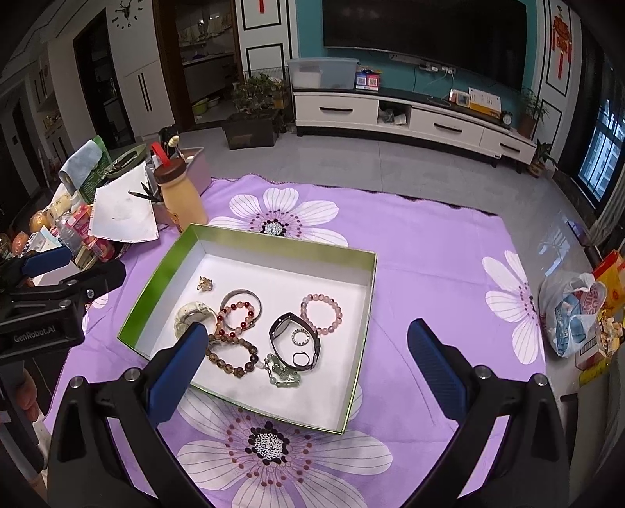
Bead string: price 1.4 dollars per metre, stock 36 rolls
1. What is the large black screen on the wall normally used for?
Watching shows and films
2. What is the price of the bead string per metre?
The bead string costs 1.4 dollars per metre.
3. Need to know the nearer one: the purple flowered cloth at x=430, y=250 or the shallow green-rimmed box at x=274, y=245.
The shallow green-rimmed box
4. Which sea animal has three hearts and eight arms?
An octopus has three hearts and eight arms.
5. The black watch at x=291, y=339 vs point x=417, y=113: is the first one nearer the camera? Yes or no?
Yes
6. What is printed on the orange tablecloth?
Flowers, but the cloth is purple
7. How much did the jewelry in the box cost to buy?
The photo can't tell us what the jewelry cost.
